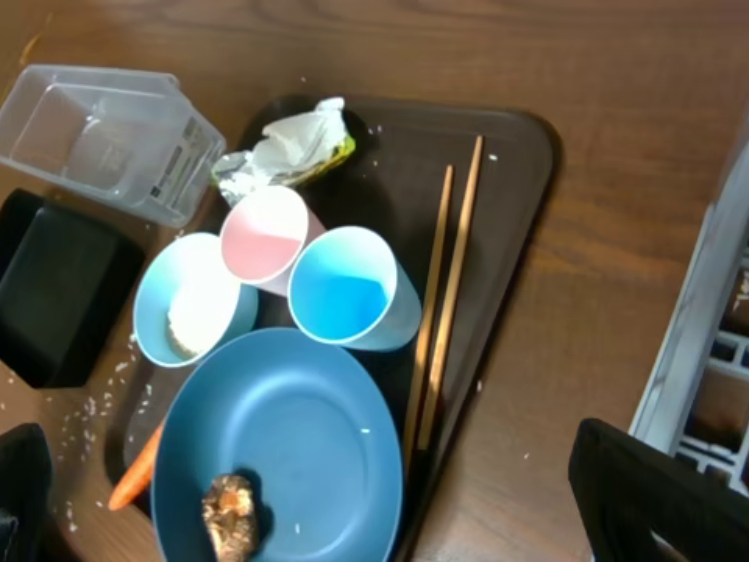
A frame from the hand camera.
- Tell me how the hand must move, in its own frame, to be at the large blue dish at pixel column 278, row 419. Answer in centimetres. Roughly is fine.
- The gripper should go 3 cm left, 20 cm down and 25 cm forward.
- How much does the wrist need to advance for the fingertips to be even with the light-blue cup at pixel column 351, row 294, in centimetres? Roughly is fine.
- Approx. 26 cm.
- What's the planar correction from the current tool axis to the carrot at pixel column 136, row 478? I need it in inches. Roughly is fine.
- To line the gripper up with the carrot at pixel column 136, row 478 in its own frame, it should move 6 in left and 10 in down.
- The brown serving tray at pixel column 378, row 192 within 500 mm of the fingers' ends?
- Yes.
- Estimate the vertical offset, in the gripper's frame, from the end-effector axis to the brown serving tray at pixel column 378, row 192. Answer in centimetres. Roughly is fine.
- Move the gripper 4 cm down.
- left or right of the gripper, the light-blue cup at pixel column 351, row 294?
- Right, I think.
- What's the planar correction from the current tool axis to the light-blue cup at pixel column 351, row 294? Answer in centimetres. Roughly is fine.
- The alignment correction needed for the light-blue cup at pixel column 351, row 294 in the end effector's frame is 3 cm right and 9 cm down.
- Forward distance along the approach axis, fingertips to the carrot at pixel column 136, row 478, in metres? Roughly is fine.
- It's 0.24 m.
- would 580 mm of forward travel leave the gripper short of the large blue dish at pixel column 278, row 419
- No.
